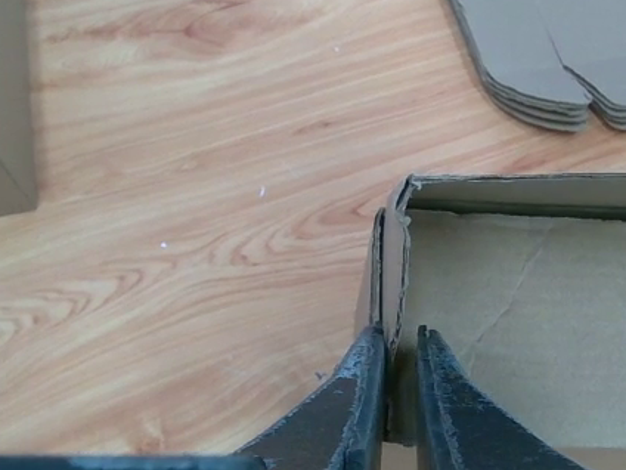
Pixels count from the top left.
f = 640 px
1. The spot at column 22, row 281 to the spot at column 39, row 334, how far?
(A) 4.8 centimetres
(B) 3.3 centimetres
(B) 3.3 centimetres
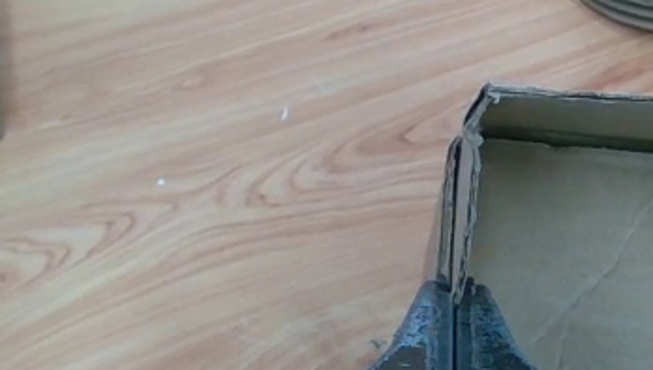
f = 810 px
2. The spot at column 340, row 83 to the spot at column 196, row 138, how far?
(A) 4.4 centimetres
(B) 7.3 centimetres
(B) 7.3 centimetres
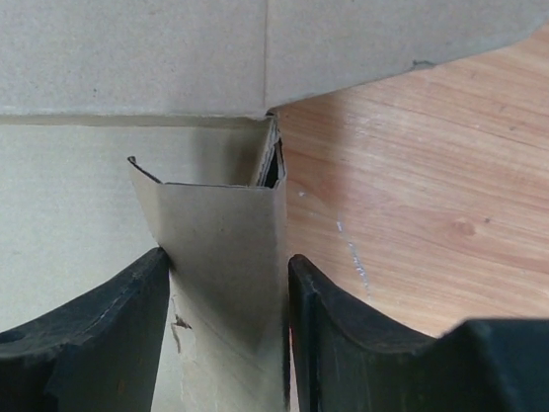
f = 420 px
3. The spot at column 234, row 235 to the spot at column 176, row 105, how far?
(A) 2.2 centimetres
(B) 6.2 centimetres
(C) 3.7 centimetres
(B) 6.2 centimetres
